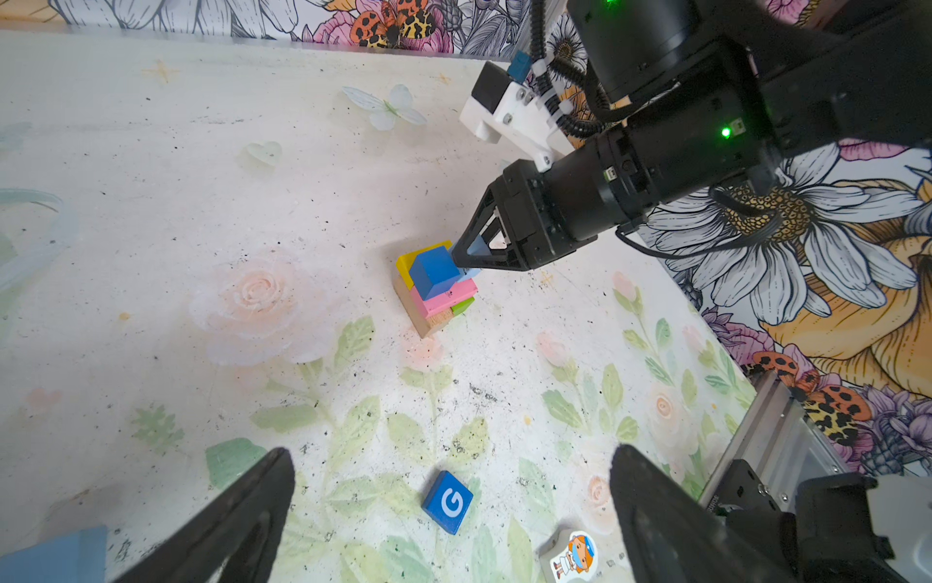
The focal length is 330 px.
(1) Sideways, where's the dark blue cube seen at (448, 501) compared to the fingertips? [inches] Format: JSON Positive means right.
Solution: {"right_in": -0.1}
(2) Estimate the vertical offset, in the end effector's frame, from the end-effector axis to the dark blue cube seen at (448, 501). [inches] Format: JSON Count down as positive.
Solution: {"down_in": 6.8}
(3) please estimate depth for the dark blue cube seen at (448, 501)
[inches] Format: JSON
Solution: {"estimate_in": 10.1}
